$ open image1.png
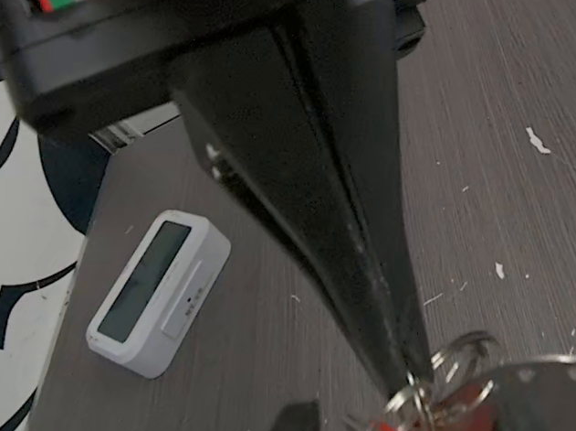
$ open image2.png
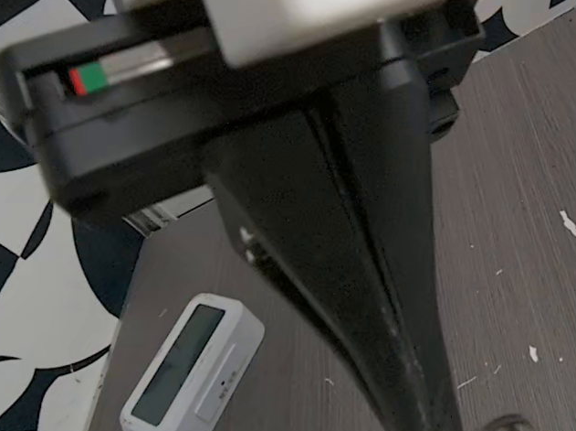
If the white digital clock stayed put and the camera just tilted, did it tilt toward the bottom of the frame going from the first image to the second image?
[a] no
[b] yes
a

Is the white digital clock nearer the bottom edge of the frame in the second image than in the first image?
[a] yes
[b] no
a

